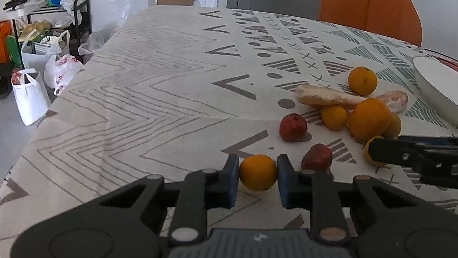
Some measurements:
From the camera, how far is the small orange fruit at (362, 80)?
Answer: 29.3 centimetres
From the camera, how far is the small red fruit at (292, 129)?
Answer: 20.8 centimetres
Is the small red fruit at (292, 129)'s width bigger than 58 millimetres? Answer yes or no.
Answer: no
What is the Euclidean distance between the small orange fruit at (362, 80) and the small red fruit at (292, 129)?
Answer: 13.9 centimetres
